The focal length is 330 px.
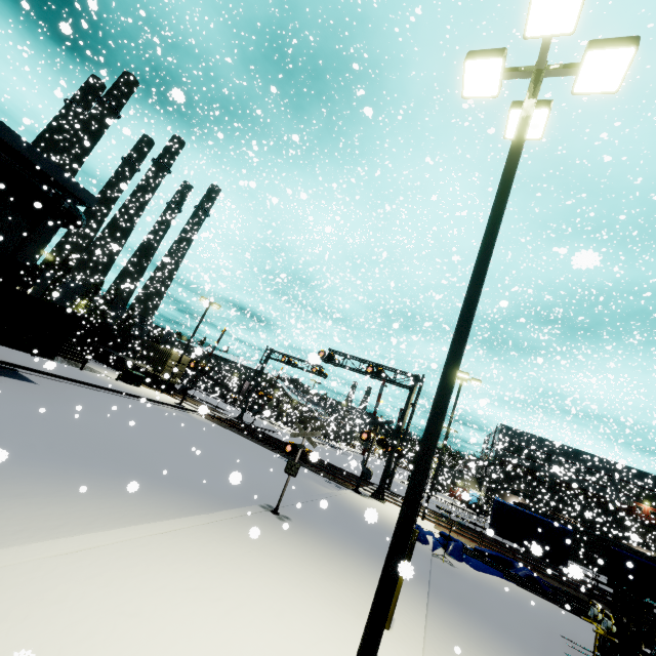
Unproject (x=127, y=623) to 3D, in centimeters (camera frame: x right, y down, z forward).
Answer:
(-244, 360, 399)

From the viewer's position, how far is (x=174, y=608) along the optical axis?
4.56 metres

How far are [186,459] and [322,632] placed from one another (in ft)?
31.8

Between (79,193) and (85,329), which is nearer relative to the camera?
(79,193)

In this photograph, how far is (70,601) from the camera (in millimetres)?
3971

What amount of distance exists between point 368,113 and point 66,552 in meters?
7.07

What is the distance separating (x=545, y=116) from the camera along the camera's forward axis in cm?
608

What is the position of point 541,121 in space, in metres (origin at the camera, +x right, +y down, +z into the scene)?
(4.03, -3.90, 6.19)

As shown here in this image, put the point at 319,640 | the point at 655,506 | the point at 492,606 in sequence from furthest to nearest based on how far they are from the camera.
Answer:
the point at 655,506, the point at 492,606, the point at 319,640

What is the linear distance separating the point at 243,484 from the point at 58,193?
19.5m

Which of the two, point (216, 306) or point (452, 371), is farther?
point (216, 306)

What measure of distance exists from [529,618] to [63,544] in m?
14.0

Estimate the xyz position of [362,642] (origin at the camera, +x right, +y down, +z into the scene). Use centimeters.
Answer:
(34, 313, 327)

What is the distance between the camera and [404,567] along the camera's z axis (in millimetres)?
1989

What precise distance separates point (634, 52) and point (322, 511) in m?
14.7

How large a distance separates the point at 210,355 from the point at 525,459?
54.2 m

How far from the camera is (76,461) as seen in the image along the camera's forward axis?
28.6 ft

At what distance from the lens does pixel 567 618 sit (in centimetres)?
1298

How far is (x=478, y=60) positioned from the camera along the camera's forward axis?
5.70 m

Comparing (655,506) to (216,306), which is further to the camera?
(655,506)

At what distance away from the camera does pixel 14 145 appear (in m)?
17.2

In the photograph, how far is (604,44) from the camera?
195 inches

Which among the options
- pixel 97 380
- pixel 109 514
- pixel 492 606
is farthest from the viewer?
pixel 97 380
